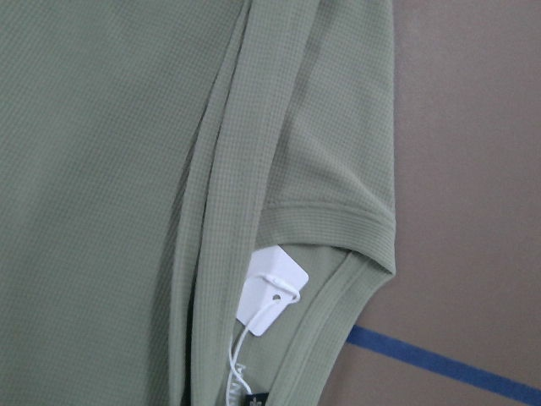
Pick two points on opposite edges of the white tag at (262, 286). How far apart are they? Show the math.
True size ~ 3.9 cm
Opposite edges: (236, 317), (289, 256)
Size in pixels = sqrt((289 - 236)**2 + (317 - 256)**2) = 81 px
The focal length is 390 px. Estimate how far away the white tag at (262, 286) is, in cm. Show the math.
Distance = focal length * true size / size in pixels = 390 * 3.9 / 81 = 18.8 cm
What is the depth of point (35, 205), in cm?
18.1
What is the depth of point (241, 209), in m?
0.20
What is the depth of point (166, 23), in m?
0.20
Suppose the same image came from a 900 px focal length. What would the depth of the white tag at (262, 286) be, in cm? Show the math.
Distance = focal length * true size / size in pixels = 900 * 3.9 / 81 = 43.3 cm
